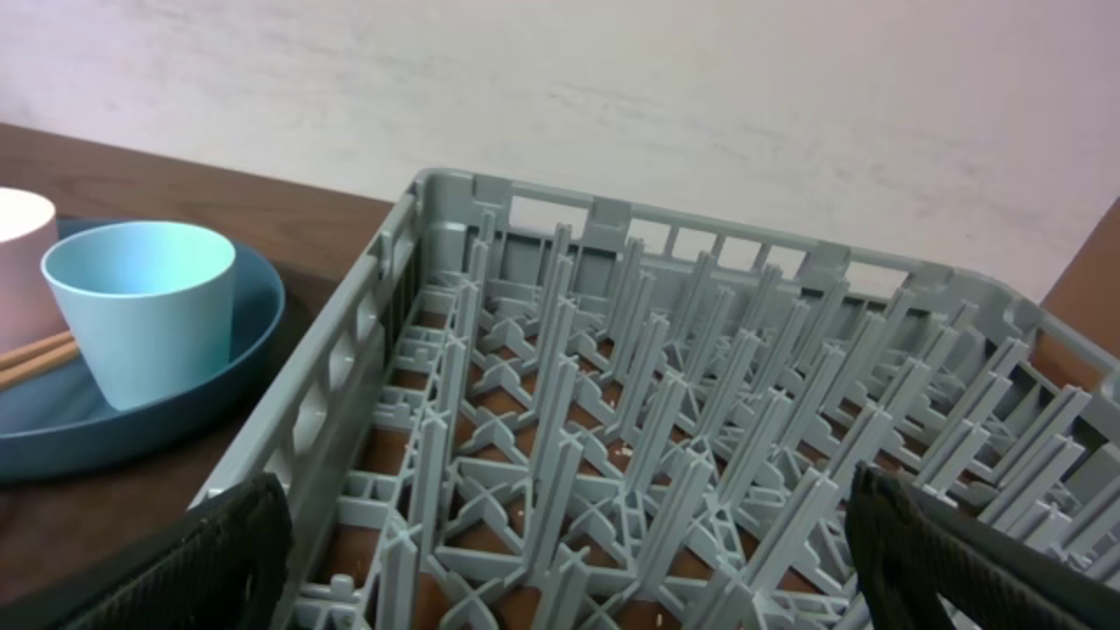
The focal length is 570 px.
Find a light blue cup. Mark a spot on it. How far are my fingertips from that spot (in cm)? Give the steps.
Where the fingertips would meet: at (553, 521), depth ≈ 9.5 cm
Light blue cup: at (137, 273), depth ≈ 29.2 cm
Ahead = object depth - fingertip depth = 29.2 - 9.5 = 19.7 cm
Right of the fingertips ≈ -21.6 cm
Down from the fingertips ≈ -5.5 cm
Total distance = √(ahead² + right² + down²) = √(19.7² + (-21.6)² + (-5.5)²) = 29.7 cm
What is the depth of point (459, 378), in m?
0.271
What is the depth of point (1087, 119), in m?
0.534
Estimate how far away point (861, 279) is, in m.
0.546
